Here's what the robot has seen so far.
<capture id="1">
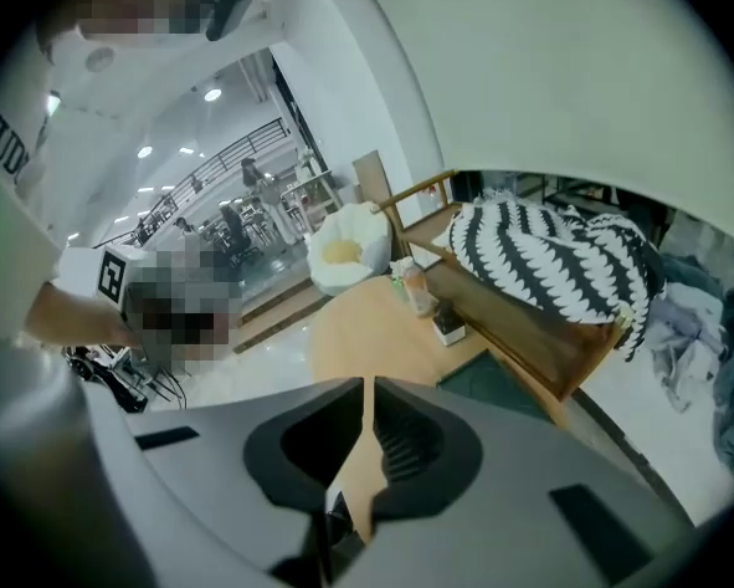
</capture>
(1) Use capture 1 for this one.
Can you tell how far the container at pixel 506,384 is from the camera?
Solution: 12.1 inches
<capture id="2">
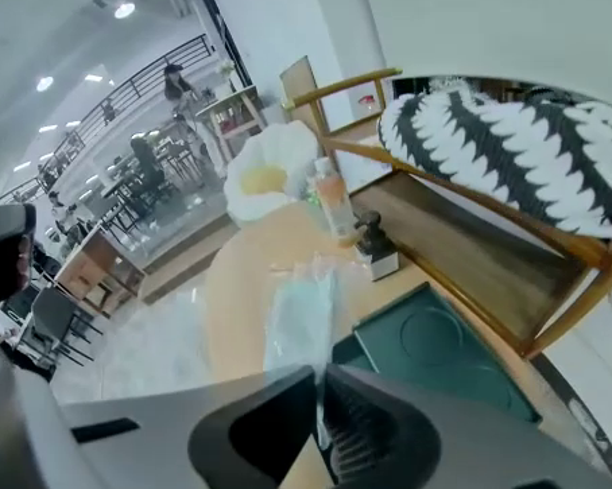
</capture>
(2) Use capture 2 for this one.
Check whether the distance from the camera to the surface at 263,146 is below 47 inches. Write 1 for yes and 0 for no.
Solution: 0
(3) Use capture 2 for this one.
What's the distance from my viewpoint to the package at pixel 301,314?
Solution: 4.7 inches
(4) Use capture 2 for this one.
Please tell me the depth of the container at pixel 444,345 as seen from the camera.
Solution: 8.4 inches
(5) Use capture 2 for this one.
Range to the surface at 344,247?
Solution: 20.5 inches
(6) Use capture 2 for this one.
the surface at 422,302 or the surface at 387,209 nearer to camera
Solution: the surface at 422,302
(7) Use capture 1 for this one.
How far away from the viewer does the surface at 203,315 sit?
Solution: 7.4 inches
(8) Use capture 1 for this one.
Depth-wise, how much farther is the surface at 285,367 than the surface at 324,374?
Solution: 31.2 inches
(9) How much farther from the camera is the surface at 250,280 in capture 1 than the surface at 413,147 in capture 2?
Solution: 96.5 inches
